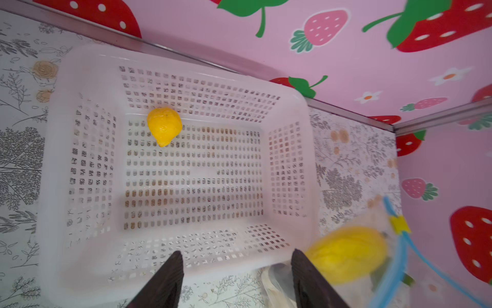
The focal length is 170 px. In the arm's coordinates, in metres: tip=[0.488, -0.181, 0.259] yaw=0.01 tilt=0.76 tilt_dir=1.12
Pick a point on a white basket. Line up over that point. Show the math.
White basket: pixel (217, 197)
Where the gripper would land: (186, 218)
Gap right in the image ≈ 0.057 m
Gap up in the image ≈ 0.034 m
Image right, in the arm's axes = (cos(yaw), sin(yaw)) = (cos(0.01), sin(0.01)) = (1.000, 0.010)
Image up, in the arm's axes = (-sin(yaw), cos(yaw)) = (-0.010, 1.000)
Move = gap right · image right + gap up · image up = 0.057 · (1.000, 0.010) + 0.034 · (-0.010, 1.000) = (0.057, 0.035) m
Goal = tip + move = (0.488, -0.181) + (0.057, 0.035) = (0.545, -0.146) m
Length of the move = √(0.057² + 0.035²) = 0.067 m
Lined up before the move (within 0.02 m)? 0.067 ≥ 0.02, so no
